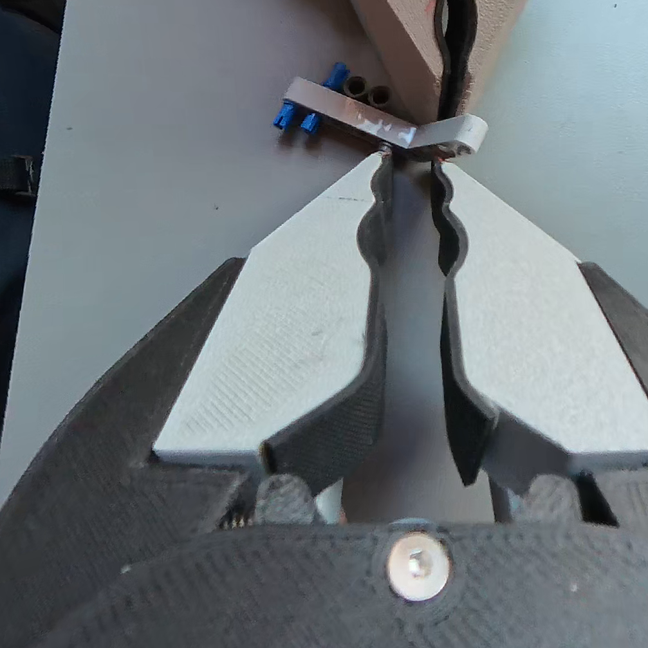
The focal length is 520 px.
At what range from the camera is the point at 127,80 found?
0.544 ft

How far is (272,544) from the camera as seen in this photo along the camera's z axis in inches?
2.32

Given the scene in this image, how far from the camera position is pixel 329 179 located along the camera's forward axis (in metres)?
0.153

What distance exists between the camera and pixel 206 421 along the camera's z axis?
0.248ft

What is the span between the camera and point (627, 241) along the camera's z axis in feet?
0.441

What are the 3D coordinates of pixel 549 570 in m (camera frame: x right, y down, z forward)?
(0.022, 0.023, 0.053)

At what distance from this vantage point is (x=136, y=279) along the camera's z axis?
0.166 m

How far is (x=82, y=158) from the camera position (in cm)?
16.9

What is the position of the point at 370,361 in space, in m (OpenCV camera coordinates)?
(0.007, 0.005, 0.078)

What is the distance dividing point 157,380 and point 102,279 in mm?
99

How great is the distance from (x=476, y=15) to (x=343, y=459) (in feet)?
0.338

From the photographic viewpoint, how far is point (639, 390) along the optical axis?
69 mm

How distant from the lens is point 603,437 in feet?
0.214

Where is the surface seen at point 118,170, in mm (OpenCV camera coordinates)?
(-63, -49, 167)
